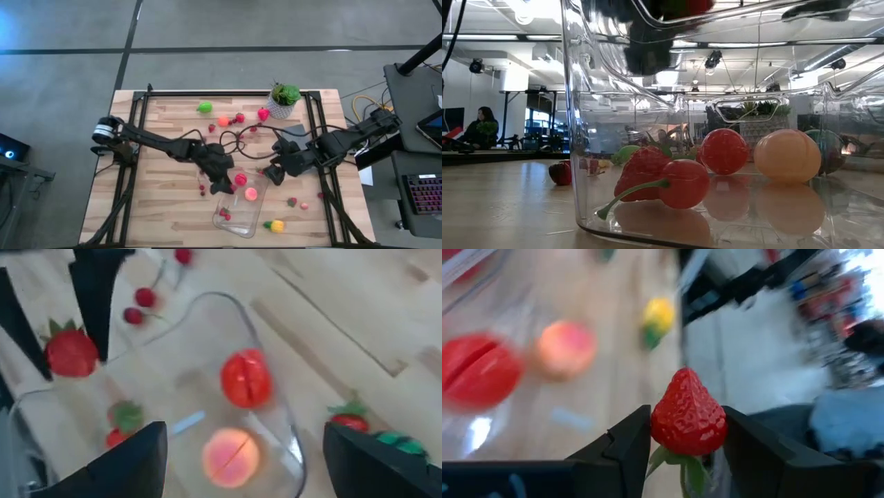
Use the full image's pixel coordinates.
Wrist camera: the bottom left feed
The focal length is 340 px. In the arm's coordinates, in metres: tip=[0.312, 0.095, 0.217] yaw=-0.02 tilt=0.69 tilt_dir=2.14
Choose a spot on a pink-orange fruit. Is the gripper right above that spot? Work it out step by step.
Pink-orange fruit: pixel (229, 457)
Where the gripper would land: (338, 443)
Offset right in the image ≈ -0.088 m
Offset up in the image ≈ -0.013 m
Image right, in the arm's axes = (cos(yaw), sin(yaw)) = (cos(-0.02), sin(-0.02)) = (1.000, -0.020)
Image up, in the arm's axes = (-sin(yaw), cos(yaw)) = (0.020, 1.000)
Move = offset right * image right + offset up * image up = -0.088 * (1.000, -0.020) + (-0.013) * (0.020, 1.000) = (-0.088, -0.011) m
Target = tip + move = (0.312, 0.095) + (-0.088, -0.011) = (0.224, 0.084) m
Distance to move = sqrt((-0.088)^2 + (-0.011)^2) = 0.089 m
Lined up (within 0.02 m)? 0.089 >= 0.02, so no
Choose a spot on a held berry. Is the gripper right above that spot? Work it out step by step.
Held berry: pixel (73, 353)
Where the gripper would land: (338, 443)
Offset right in the image ≈ -0.131 m
Offset up in the image ≈ 0.052 m
Image right, in the arm's axes = (cos(yaw), sin(yaw)) = (cos(-0.02), sin(-0.02)) = (1.000, -0.020)
Image up, in the arm's axes = (-sin(yaw), cos(yaw)) = (0.020, 1.000)
Move = offset right * image right + offset up * image up = -0.131 * (1.000, -0.020) + 0.052 * (0.020, 1.000) = (-0.130, 0.055) m
Target = tip + move = (0.312, 0.095) + (-0.130, 0.055) = (0.182, 0.150) m
Distance to move = sqrt((-0.130)^2 + 0.055^2) = 0.141 m
Lined up (within 0.02 m)? 0.141 >= 0.02, so no
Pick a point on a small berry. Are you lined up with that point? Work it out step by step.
Small berry: pixel (120, 425)
Where the gripper would land: (338, 443)
Offset right in the image ≈ -0.227 m
Offset up in the image ≈ 0.019 m
Image right, in the arm's axes = (cos(yaw), sin(yaw)) = (cos(-0.02), sin(-0.02)) = (1.000, -0.020)
Image up, in the arm's axes = (-sin(yaw), cos(yaw)) = (0.020, 1.000)
Move = offset right * image right + offset up * image up = -0.227 * (1.000, -0.020) + 0.019 * (0.020, 1.000) = (-0.227, 0.024) m
Target = tip + move = (0.312, 0.095) + (-0.227, 0.024) = (0.085, 0.119) m
Distance to move = sqrt((-0.227)^2 + 0.024^2) = 0.228 m
Lined up (within 0.02 m)? 0.228 >= 0.02, so no
